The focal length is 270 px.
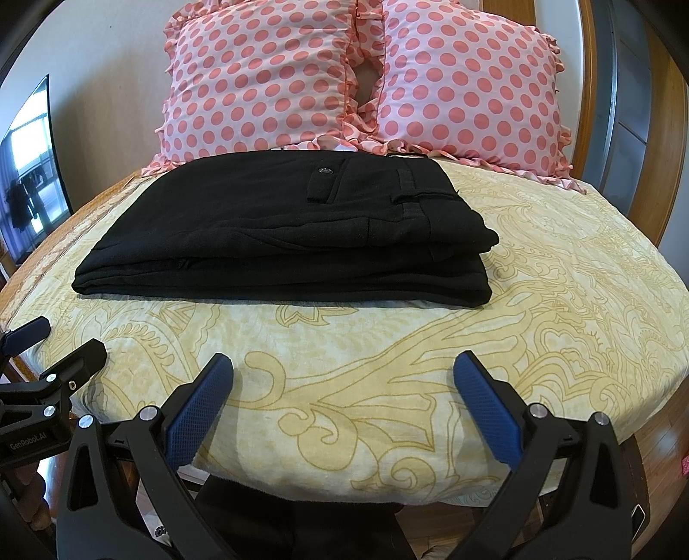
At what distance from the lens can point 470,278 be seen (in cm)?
13.9

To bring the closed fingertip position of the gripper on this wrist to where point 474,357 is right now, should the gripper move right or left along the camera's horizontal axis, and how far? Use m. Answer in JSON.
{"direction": "right", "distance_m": 0.053}

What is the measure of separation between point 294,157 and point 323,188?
109 millimetres

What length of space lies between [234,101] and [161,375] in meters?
0.49

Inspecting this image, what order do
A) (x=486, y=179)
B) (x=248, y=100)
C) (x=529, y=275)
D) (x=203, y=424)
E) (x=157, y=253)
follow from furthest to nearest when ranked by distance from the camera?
(x=248, y=100) → (x=486, y=179) → (x=529, y=275) → (x=157, y=253) → (x=203, y=424)

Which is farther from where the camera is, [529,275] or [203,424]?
[529,275]

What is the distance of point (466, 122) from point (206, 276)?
44.8 cm

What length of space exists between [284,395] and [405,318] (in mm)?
73

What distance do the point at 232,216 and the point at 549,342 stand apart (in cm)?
22.0

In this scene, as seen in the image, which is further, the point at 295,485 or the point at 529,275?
the point at 529,275

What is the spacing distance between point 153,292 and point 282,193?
12.6 centimetres

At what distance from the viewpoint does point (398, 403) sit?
9.9 centimetres

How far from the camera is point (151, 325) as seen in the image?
0.422 ft

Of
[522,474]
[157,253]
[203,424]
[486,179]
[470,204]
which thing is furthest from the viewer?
[486,179]

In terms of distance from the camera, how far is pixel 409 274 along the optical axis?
0.14 meters

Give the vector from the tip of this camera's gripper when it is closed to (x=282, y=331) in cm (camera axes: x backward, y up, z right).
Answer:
(-0.1, 1.1, -3.2)

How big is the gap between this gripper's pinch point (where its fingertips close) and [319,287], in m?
0.04

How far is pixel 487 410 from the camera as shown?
7.6 centimetres

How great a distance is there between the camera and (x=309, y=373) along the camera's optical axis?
11.1 centimetres

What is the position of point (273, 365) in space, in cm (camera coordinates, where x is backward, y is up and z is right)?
(-11.4, -3.8, -3.2)

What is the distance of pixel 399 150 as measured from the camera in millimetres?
397

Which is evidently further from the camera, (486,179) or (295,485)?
(486,179)

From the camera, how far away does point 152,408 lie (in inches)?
2.46

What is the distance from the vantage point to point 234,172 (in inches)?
10.01

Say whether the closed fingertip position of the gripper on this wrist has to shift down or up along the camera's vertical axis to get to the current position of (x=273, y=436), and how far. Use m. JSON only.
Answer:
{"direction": "down", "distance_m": 0.024}

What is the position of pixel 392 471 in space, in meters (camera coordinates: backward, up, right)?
(-0.078, -0.069, 0.018)

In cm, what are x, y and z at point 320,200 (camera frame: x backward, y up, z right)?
(-19.1, 6.0, -1.8)
